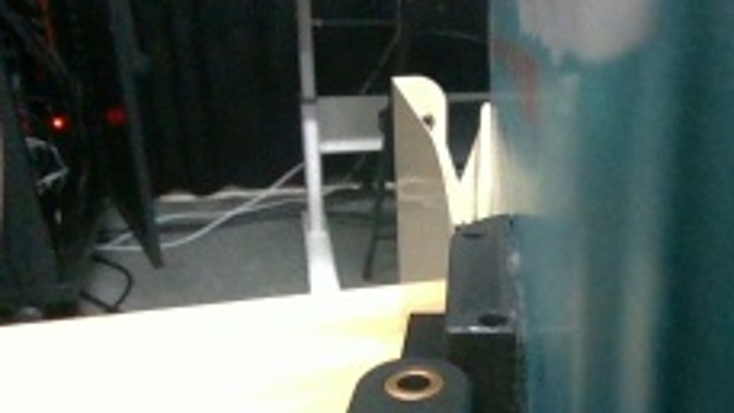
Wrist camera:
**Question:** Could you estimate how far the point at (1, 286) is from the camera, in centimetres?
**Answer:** 148.2 centimetres, roughly.

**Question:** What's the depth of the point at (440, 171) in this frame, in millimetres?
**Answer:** 260 millimetres from the camera.

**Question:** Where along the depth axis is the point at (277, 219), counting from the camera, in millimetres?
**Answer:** The depth is 2141 millimetres.

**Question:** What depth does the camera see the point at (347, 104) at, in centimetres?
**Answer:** It's roughly 189.5 centimetres from the lens.

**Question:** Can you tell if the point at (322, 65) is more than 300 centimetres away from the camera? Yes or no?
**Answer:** No

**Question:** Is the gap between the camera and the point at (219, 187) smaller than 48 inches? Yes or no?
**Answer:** No

